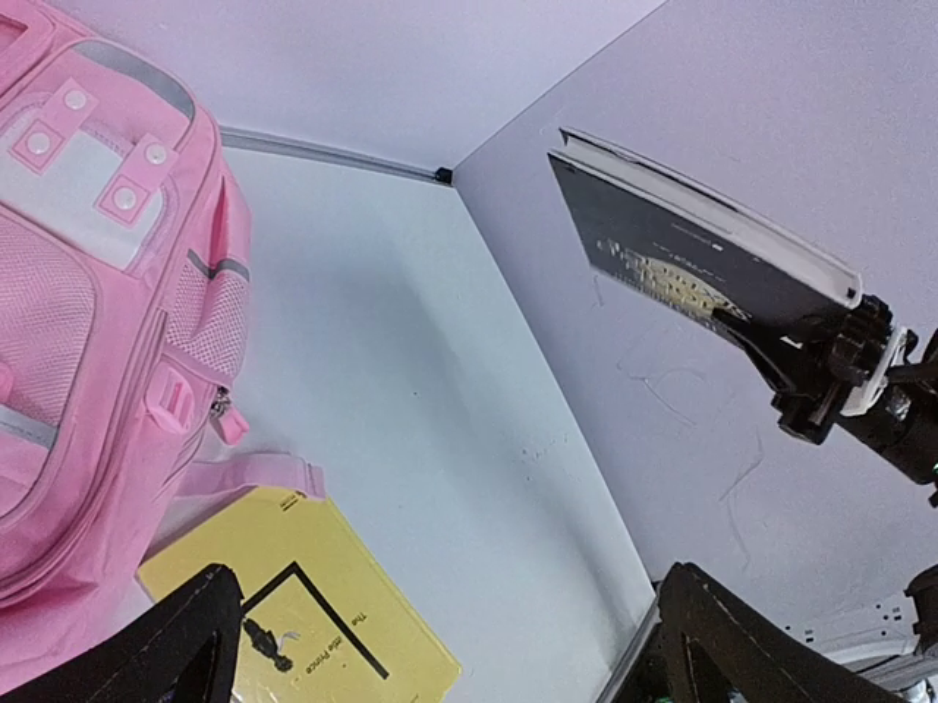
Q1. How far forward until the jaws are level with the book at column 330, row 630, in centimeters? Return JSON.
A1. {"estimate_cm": 11.6}

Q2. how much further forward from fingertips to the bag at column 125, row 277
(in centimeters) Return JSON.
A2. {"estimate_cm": 15.2}

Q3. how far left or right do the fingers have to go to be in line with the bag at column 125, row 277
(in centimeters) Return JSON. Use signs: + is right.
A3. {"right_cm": -17.5}

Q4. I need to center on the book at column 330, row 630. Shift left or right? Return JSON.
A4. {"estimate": "left"}

